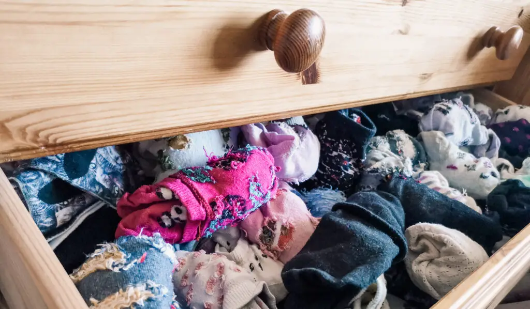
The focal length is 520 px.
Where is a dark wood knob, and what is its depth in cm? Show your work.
Location: (293, 37)
Endpoints: (265, 18), (318, 54)
Span in the image = √((318 − 265)² + (54 − 18)²) = 64 px
Physical span ≈ 3.8 cm
Distance from the camera = focal length × physical span ÷ span in the image = 520 × 3.8 ÷ 64 = 30.9 cm
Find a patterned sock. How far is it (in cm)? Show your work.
Location: (340, 150)
Endpoints: (329, 185), (354, 108)
Span in the image = √((354 − 329)² + (185 − 108)²) = 81 px
Physical span ≈ 7.5 cm
Distance from the camera = focal length × physical span ÷ span in the image = 520 × 7.5 ÷ 81 = 48.1 cm
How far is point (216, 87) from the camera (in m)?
0.337
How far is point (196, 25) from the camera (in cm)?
31.1
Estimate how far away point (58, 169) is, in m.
0.347
